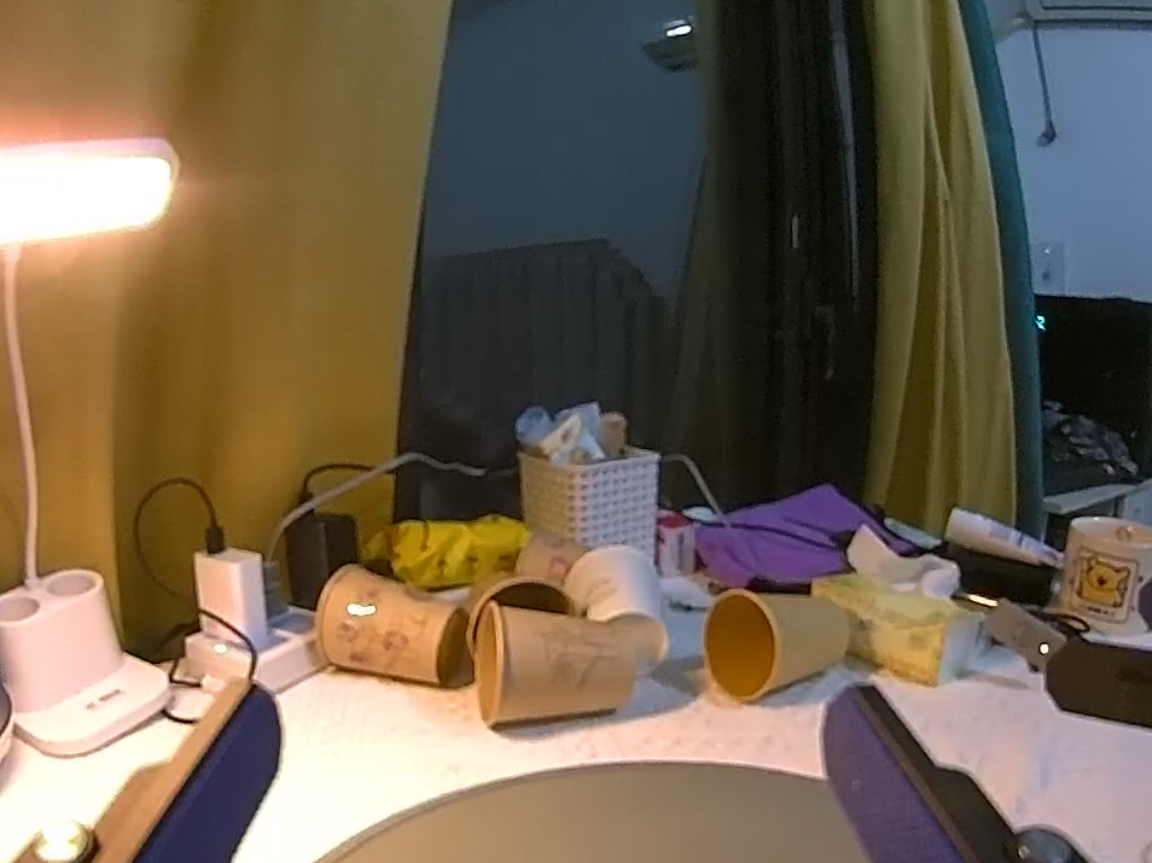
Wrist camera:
If the robot picked up the plain tan cup at (762, 642), which horizontal direction would it need to carry it to reach the white cup at (1110, 555)?
A: left
B: right

B

In terms of width, is the plain tan cup at (762, 642) larger than 5 in?
A: Yes
B: No

B

Judging by the photo, is the cardboard box at (915, 637) more to the left or more to the right than the white cup at (1110, 555)?
A: left
B: right

A

